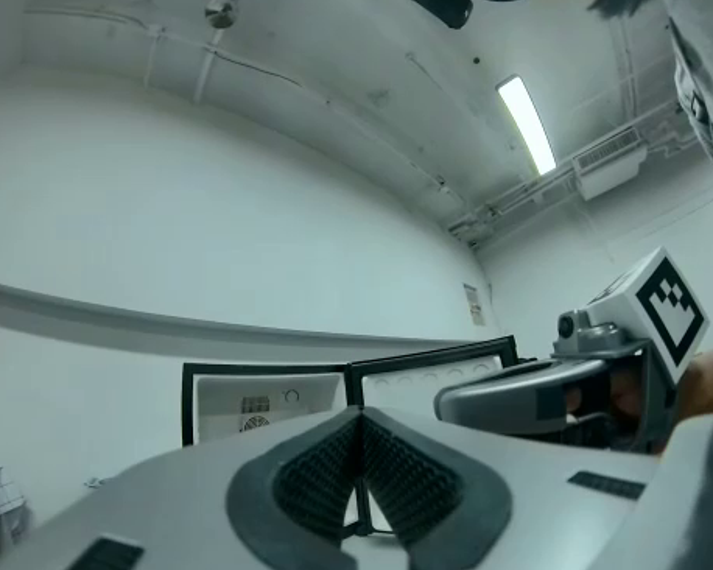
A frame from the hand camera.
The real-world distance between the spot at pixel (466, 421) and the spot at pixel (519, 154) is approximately 3.0 m.
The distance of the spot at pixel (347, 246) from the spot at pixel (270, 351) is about 0.9 m.
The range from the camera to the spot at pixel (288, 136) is 1.8 m.
